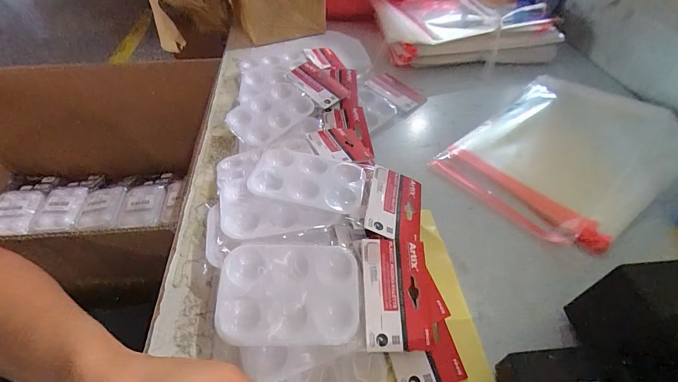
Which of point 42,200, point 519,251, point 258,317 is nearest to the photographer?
point 258,317

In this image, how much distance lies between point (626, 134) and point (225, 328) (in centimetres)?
59.8

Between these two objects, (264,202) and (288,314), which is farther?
(264,202)

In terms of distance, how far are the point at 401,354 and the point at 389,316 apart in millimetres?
33

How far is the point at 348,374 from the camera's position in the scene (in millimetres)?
280

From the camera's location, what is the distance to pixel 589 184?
431 mm

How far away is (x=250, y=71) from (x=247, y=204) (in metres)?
0.334

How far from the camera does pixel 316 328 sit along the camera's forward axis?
11.10 inches

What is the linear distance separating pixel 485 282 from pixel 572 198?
7.03 inches

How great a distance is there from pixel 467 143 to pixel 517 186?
110 millimetres

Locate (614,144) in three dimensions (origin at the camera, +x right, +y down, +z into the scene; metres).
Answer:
(0.403, -0.068, 0.474)

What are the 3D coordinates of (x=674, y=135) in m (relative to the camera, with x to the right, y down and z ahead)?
(0.498, -0.082, 0.481)

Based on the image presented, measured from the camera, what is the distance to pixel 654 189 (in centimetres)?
42.6

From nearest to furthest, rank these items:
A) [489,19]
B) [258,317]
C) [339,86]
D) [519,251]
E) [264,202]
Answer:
1. [258,317]
2. [264,202]
3. [519,251]
4. [339,86]
5. [489,19]

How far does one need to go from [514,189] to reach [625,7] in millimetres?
457

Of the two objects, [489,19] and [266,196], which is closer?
[266,196]

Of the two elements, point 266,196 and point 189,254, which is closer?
point 266,196

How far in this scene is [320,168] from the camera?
1.253ft

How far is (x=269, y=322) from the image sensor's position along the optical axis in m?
0.282

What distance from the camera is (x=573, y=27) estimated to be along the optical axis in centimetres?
69.1

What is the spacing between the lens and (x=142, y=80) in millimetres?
844

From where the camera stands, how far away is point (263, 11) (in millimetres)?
771

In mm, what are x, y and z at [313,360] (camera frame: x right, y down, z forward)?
(-22, 145, 278)
